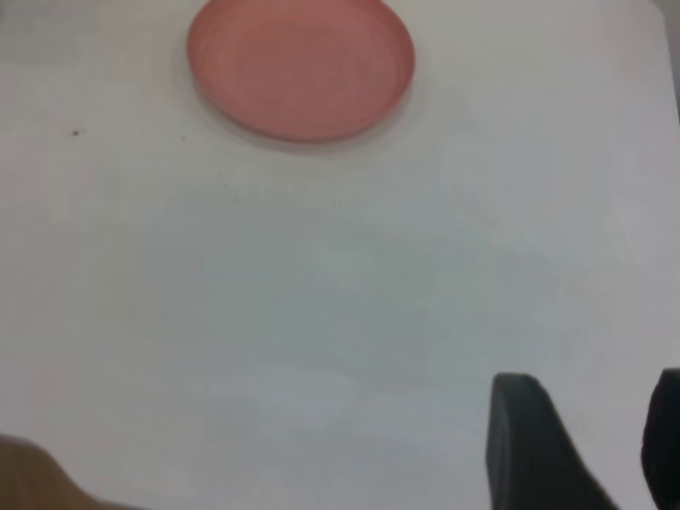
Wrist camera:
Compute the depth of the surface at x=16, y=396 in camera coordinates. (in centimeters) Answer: 42.3 centimetres
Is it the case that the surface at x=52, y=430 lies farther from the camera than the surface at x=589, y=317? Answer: no
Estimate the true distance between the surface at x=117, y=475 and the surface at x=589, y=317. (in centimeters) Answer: 34.5 centimetres
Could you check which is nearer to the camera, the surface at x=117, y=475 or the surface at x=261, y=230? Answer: the surface at x=117, y=475
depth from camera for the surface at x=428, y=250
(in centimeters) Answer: 50.3 centimetres
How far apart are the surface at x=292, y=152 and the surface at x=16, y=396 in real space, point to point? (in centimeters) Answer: 27.4 centimetres
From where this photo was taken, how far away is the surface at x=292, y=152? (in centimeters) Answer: 54.1 centimetres
